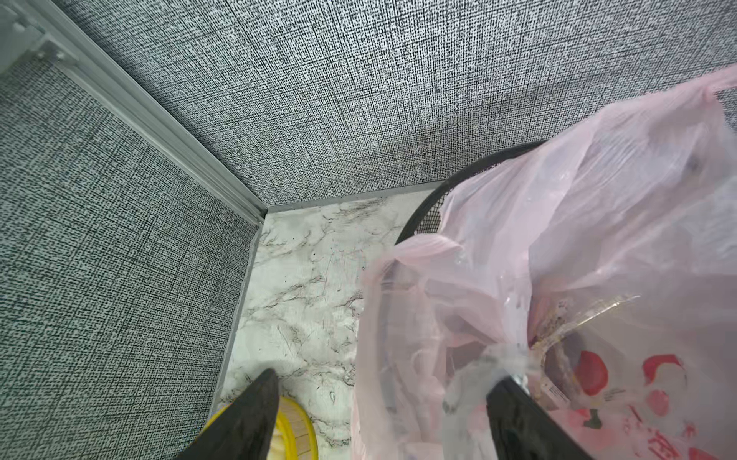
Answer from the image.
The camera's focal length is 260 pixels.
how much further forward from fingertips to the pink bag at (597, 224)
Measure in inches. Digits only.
4

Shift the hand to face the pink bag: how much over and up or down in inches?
right: 6 / up: 0

